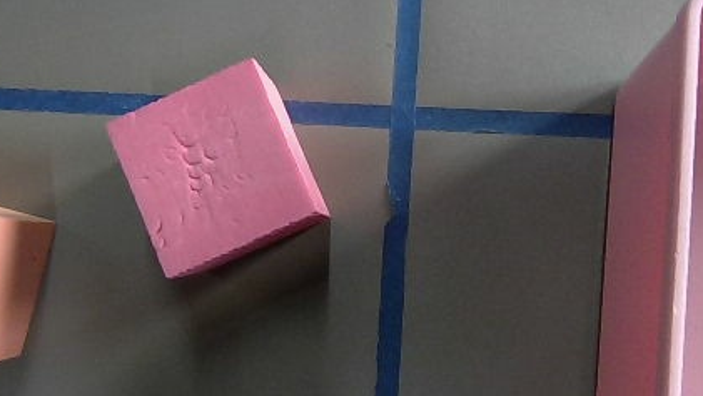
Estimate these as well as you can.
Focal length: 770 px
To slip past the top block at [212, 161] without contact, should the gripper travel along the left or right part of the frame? right
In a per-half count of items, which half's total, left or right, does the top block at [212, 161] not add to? right
